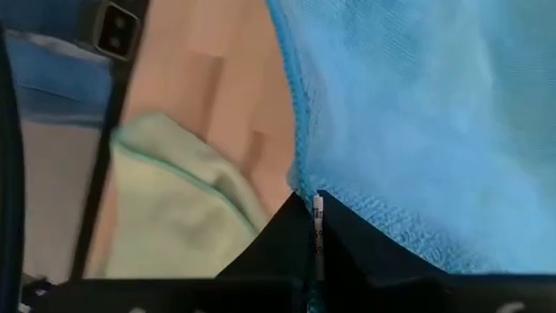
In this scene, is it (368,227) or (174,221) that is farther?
(174,221)

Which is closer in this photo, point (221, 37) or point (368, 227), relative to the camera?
point (368, 227)

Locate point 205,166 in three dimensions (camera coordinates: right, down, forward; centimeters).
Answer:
(-6.3, 0.8, 30.4)

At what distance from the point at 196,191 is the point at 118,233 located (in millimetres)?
96

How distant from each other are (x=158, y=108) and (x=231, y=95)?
3.02 inches

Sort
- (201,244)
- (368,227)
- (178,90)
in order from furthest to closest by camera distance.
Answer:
(178,90) → (201,244) → (368,227)

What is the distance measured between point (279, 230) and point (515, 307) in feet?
0.159

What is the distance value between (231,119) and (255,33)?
81 millimetres

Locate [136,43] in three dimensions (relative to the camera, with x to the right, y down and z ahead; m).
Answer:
(-0.138, -0.111, 0.335)

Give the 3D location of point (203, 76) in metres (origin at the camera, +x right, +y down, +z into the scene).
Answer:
(-0.070, -0.076, 0.326)

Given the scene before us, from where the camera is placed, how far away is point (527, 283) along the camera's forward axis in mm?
36

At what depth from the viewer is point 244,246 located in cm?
29.1

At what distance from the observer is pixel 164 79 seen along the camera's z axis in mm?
336

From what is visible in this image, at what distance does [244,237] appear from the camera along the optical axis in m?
0.292

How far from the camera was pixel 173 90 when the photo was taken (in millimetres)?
334

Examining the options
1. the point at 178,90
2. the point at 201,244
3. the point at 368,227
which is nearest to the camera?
the point at 368,227

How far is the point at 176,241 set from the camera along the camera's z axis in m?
0.303

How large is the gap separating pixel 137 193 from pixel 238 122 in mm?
112

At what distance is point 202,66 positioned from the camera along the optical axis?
326 mm

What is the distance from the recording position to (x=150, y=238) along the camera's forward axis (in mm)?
315

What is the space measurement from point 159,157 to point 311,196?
241 mm

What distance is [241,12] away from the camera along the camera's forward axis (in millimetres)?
316

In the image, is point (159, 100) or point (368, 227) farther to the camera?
point (159, 100)
